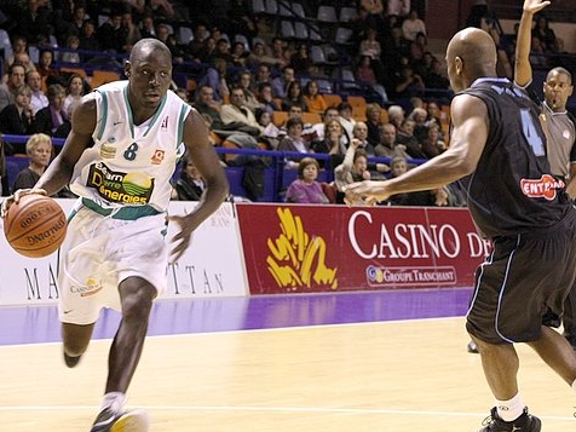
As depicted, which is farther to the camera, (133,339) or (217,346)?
(217,346)

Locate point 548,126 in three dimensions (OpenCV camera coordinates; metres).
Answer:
(1.95, -0.67, 9.11)

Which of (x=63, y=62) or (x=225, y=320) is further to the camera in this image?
(x=63, y=62)

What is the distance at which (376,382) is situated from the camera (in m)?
8.05

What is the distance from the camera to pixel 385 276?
54.0 ft

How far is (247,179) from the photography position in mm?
16480

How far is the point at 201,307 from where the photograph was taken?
13.2 meters

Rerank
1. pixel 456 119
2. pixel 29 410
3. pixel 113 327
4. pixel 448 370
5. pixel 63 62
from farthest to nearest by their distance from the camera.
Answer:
pixel 63 62 → pixel 113 327 → pixel 448 370 → pixel 29 410 → pixel 456 119

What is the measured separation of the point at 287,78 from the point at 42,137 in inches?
345

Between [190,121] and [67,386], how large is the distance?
2267mm

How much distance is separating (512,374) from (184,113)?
211cm

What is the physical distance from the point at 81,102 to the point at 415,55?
20.7 metres

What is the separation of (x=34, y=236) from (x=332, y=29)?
21.1 metres

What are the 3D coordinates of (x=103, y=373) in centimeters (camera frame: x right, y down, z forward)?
(-127, 108, 830)

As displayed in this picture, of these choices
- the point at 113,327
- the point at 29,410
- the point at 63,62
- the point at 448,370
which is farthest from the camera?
the point at 63,62

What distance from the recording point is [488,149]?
18.3 feet

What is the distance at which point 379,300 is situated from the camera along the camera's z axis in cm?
1501

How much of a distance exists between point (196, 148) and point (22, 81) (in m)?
9.06

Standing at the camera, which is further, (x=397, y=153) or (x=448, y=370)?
(x=397, y=153)

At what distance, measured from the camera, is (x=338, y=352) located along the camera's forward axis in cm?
977

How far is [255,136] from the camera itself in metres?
17.8

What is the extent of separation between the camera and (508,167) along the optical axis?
5.56 m

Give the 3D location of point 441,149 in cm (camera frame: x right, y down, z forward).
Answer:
(253, -110, 2010)
